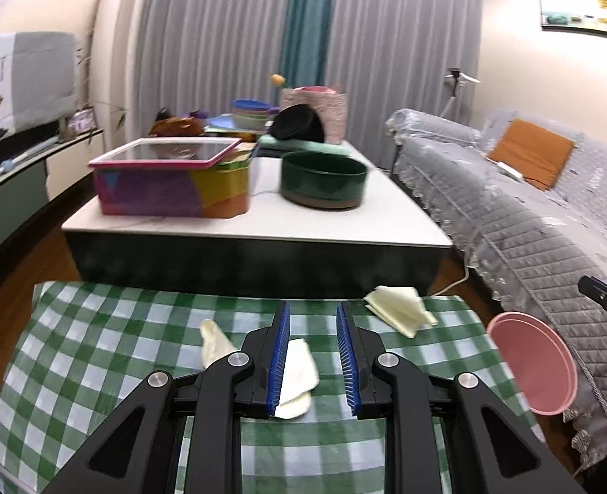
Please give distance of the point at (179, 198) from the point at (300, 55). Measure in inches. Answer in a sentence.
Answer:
The estimated distance from the point at (300, 55) to the point at (179, 198) is 72.5 inches.
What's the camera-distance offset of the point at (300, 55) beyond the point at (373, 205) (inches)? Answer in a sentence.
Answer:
Seen from the camera, the point at (300, 55) lies further off than the point at (373, 205) by about 45.3 inches.
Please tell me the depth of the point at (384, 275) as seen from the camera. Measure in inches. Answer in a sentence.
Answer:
In camera coordinates, the point at (384, 275) has a depth of 14.1 inches.
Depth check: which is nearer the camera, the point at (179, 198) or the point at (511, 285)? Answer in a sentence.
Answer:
Between the point at (511, 285) and the point at (179, 198), the nearer to the camera turns out to be the point at (179, 198).
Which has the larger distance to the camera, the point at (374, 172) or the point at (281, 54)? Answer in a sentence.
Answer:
Between the point at (374, 172) and the point at (281, 54), the more distant from the lens is the point at (281, 54).
